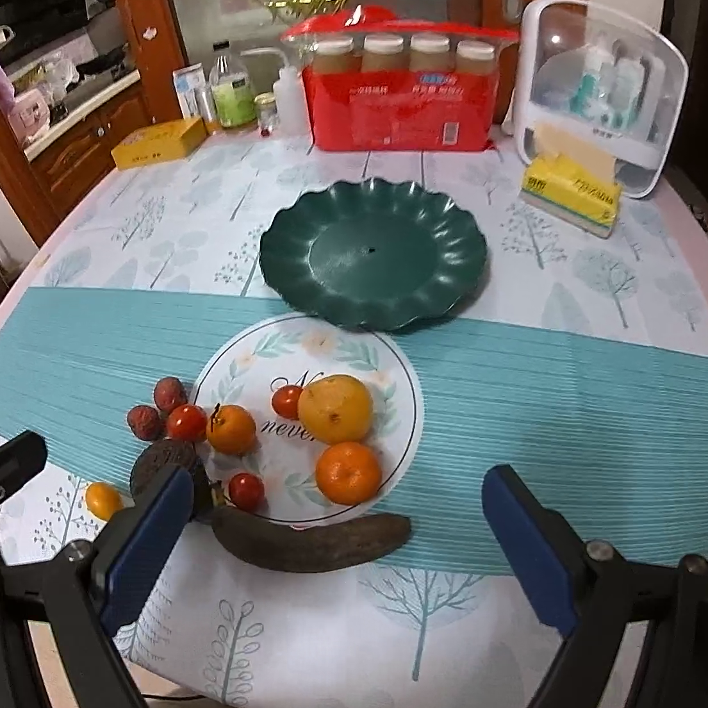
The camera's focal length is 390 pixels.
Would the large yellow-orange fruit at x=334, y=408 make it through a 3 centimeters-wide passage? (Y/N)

N

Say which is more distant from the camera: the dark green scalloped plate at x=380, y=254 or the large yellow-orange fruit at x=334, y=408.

The dark green scalloped plate lies farther out.

